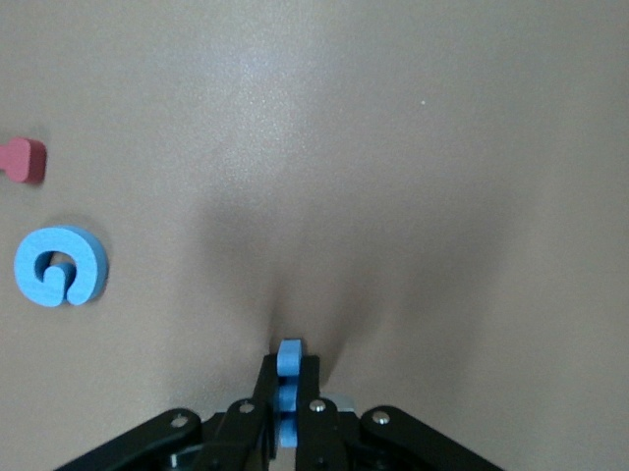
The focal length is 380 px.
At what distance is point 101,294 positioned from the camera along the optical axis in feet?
0.51

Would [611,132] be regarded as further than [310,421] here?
Yes

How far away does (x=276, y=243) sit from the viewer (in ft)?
0.51

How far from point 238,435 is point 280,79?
126 millimetres

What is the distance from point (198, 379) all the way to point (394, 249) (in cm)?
9.9

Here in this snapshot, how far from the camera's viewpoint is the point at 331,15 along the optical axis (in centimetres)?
14.9

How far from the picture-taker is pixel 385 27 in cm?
15.1

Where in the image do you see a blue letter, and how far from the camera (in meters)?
[289, 365], 0.145 meters

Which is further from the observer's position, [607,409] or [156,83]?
[607,409]

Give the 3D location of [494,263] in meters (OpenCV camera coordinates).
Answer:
(0.076, 0.011, 0.161)

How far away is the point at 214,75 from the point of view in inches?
5.88

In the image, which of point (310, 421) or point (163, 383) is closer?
point (310, 421)

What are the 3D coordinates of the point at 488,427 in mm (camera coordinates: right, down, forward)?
(76, 85, 167)

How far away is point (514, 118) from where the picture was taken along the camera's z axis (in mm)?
156

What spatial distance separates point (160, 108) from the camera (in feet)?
0.49

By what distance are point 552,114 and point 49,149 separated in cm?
20.5

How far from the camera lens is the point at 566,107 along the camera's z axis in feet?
0.51

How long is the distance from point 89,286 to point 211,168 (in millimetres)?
67
